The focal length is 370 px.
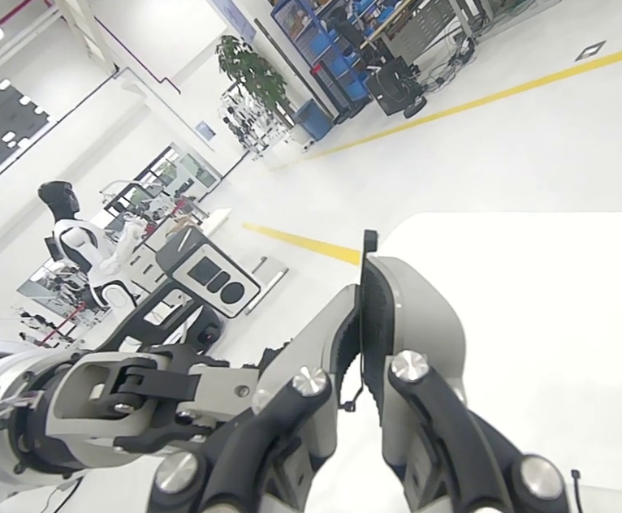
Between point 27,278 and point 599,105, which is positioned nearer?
point 599,105

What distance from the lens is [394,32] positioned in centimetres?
375.6

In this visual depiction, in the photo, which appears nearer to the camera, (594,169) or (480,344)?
(480,344)

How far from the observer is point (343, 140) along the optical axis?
4.692m

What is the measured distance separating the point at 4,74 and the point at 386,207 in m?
6.447

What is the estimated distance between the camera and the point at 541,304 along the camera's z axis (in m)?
0.325

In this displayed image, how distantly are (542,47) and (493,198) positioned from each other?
5.179 ft

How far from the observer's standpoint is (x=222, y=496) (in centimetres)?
6.3

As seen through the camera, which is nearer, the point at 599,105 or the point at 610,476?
the point at 610,476

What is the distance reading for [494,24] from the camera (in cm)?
345.3

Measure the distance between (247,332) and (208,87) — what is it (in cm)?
526.7

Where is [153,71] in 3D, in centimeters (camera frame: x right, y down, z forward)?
(-244.3, -293.6, 648.2)

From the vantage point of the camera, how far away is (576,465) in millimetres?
217

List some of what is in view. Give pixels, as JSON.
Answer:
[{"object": "short curl", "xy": [352, 399]}, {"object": "thin black zip tie", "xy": [369, 241]}]

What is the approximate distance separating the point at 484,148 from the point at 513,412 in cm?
215.9

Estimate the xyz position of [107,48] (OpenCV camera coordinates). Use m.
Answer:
(-3.054, -3.179, 6.362)

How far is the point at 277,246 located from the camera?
352.8cm

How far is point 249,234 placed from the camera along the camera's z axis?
4.426 metres
